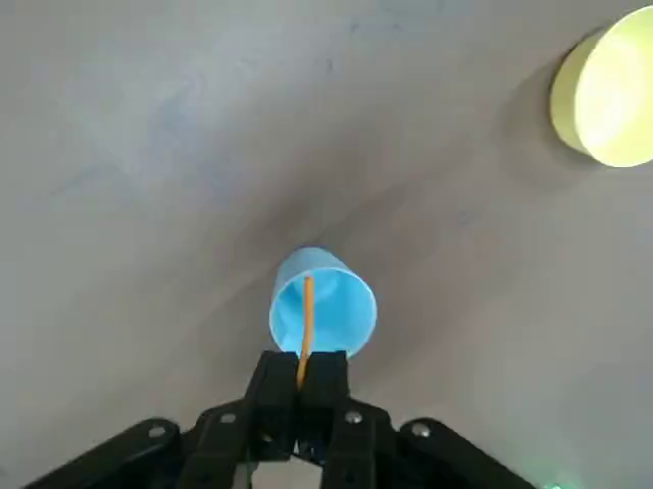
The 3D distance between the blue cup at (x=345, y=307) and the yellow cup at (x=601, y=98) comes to 29.7cm.
